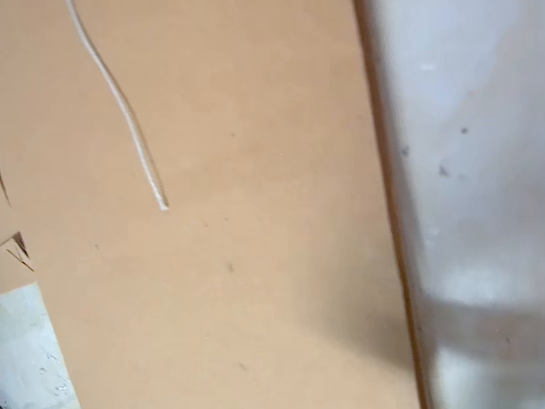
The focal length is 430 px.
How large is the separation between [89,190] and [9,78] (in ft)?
0.232

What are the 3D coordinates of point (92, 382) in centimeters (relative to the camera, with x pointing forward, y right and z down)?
(25.6, -10.2, 9.7)

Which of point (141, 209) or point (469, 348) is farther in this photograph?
point (141, 209)

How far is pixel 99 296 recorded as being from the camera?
21.5 cm

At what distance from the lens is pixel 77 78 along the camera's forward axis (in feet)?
0.568

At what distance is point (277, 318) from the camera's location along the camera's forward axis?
0.417 ft

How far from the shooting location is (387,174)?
9.1 cm

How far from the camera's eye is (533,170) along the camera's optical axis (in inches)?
2.81

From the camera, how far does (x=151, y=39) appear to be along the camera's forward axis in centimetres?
13.6

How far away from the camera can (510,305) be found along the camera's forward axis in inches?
3.10

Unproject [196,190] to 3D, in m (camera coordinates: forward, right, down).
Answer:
(0.139, -0.023, -0.003)

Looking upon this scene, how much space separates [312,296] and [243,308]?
0.102 ft

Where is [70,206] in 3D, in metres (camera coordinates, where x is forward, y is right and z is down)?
(0.210, -0.091, 0.002)

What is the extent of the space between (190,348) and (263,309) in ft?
0.171

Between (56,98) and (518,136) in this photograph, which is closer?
(518,136)

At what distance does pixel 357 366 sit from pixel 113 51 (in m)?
0.120

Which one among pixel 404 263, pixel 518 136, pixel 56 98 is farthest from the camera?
pixel 56 98

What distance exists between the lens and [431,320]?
0.300 ft

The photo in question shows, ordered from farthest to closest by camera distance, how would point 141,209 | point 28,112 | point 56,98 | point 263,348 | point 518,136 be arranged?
point 28,112 > point 56,98 > point 141,209 > point 263,348 > point 518,136

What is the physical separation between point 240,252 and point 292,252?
2.2 centimetres

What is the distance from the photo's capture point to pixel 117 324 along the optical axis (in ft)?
0.685

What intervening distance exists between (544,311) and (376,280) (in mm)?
36

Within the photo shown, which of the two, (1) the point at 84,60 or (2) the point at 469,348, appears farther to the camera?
(1) the point at 84,60
